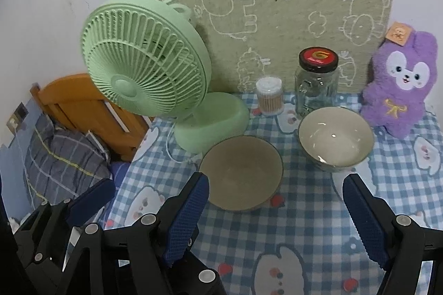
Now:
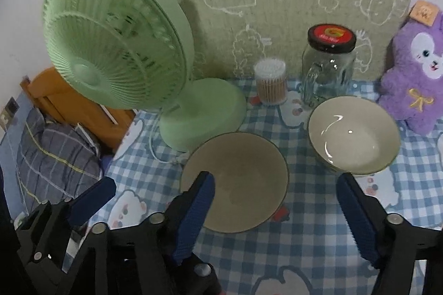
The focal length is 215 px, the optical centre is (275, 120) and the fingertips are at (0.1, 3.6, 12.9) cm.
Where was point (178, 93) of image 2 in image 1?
[198, 104]
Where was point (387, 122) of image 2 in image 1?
[365, 127]
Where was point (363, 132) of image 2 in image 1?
[344, 136]
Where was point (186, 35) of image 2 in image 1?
[205, 58]
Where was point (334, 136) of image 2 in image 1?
[320, 139]
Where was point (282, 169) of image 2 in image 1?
[279, 165]
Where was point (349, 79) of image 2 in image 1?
[334, 92]
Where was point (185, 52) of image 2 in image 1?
[205, 71]
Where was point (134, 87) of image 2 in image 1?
[164, 99]
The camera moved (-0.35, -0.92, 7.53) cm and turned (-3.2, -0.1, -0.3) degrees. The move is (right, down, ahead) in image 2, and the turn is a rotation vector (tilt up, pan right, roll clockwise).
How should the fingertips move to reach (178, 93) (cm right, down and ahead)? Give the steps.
Match in image 1: (198, 104)
Lens distortion: too large to triangulate
Depth by eye: about 22.3 cm
Right of the camera: about -11.0 cm
Down from the camera: about -3.1 cm
From the fingertips = (right, down, depth) - fingertips = (-11.0, -3.1, 22.3) - (0.1, 3.6, 12.9) = (-11.1, -6.7, 9.4) cm
Between the fingers? no
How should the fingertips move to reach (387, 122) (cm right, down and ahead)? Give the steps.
Match in image 1: (365, 127)
Lens distortion: too large to triangulate
Depth by eye: about 27.0 cm
Right of the camera: about 15.6 cm
Down from the camera: about 0.3 cm
From the fingertips = (right, down, depth) - fingertips = (15.6, 0.3, 27.0) - (0.1, 3.6, 12.9) = (15.5, -3.3, 14.1) cm
Between the fingers? no
